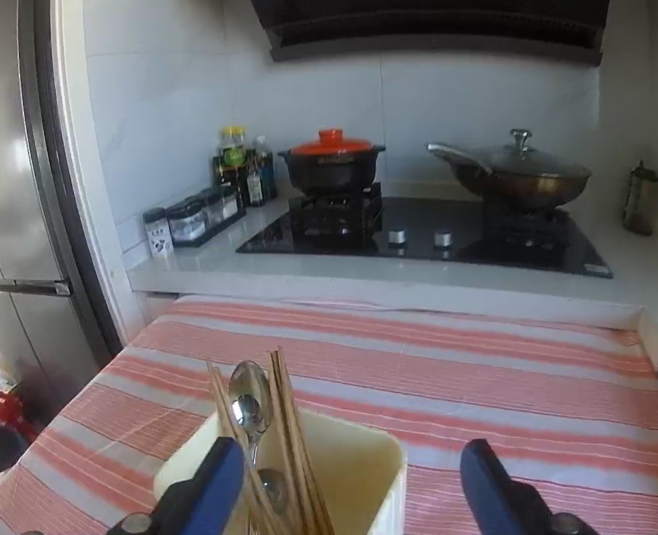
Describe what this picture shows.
A gripper reaches toward a cream container of chopsticks and spoons on a striped cloth, with a pot and a lidded pan on a black stove behind it.
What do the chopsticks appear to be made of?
wood or bamboo
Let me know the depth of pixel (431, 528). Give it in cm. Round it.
~30 cm
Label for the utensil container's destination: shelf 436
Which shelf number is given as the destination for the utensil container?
shelf 436
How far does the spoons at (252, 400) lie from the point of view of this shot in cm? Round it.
~30 cm
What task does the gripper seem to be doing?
handling utensils in a container
